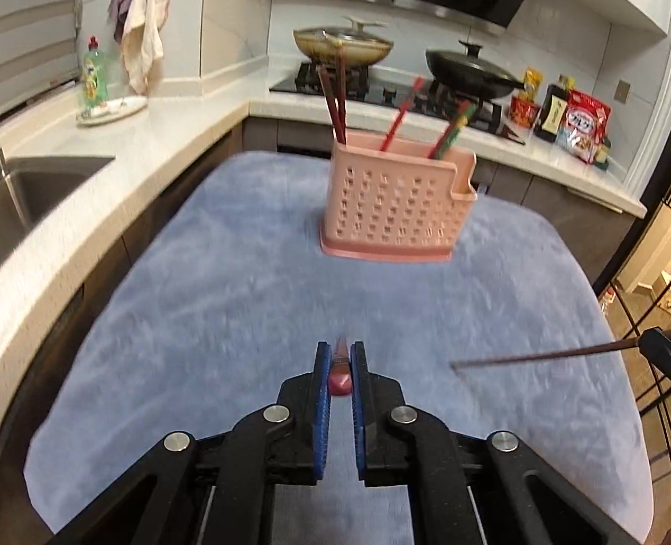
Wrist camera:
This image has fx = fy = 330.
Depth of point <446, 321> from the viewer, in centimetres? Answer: 36.3 centimetres.
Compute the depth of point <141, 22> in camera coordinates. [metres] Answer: 0.521 metres.
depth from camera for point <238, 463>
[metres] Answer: Its depth is about 0.061 metres.
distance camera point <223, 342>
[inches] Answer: Somewhere near 11.9 inches.
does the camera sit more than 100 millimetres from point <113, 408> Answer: Yes.
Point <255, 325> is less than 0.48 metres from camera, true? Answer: Yes.
